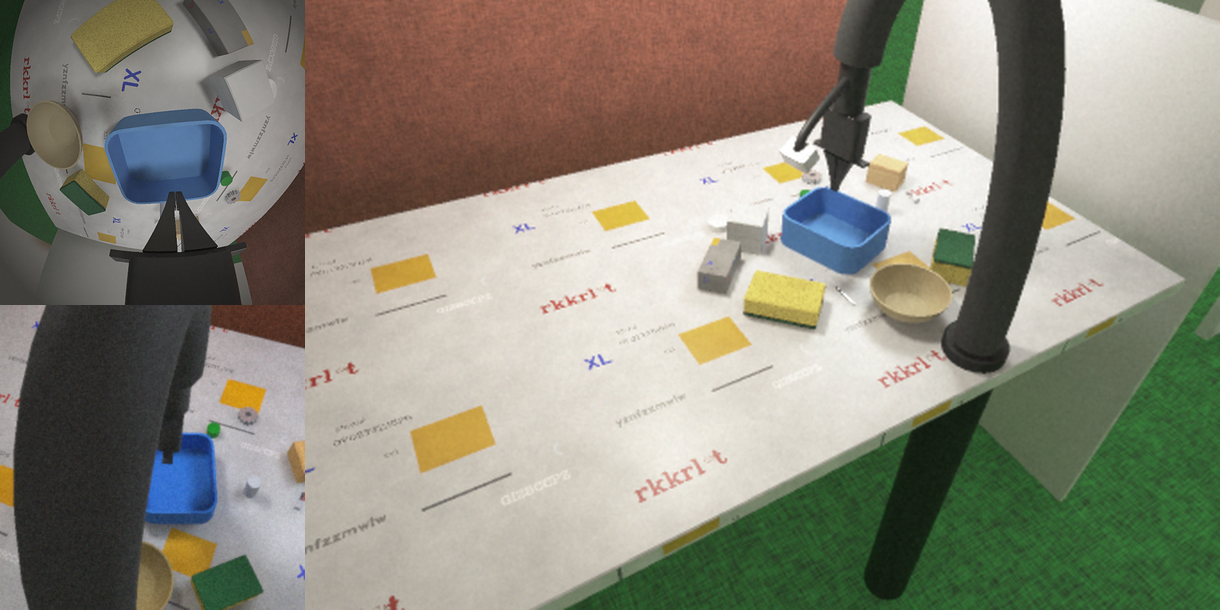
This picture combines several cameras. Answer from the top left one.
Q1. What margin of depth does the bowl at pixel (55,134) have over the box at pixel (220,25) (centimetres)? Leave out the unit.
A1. 11.6

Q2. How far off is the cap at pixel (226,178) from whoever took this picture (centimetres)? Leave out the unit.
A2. 23.1

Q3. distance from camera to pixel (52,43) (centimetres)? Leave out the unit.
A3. 13.4

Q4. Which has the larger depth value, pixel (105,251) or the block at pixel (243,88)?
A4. pixel (105,251)

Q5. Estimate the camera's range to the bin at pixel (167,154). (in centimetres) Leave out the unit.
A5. 22.7

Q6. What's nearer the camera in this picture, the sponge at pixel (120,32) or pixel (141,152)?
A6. sponge at pixel (120,32)

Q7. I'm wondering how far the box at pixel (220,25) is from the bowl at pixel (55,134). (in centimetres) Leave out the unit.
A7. 29.8

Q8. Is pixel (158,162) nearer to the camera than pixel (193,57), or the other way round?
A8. pixel (193,57)

